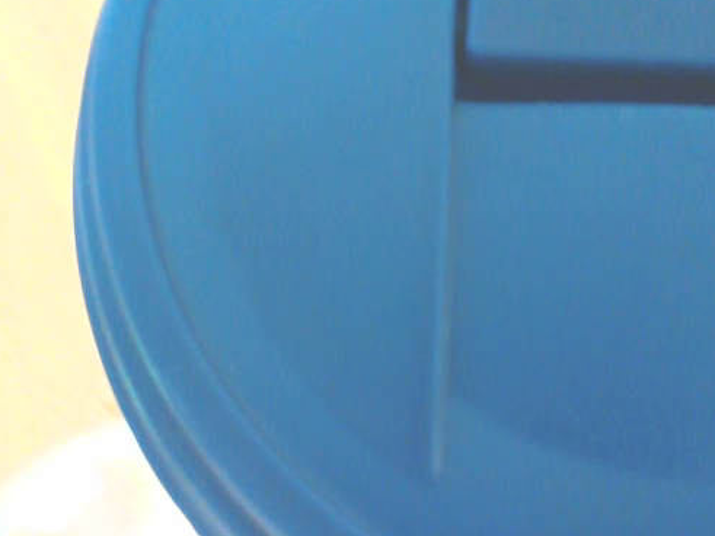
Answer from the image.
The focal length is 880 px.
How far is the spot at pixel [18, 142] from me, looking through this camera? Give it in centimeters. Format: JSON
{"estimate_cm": 50.7}
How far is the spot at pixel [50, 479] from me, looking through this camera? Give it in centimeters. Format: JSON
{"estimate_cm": 46.2}
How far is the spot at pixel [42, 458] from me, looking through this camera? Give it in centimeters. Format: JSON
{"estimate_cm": 46.6}
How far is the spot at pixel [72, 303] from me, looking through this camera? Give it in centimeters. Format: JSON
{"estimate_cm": 48.7}
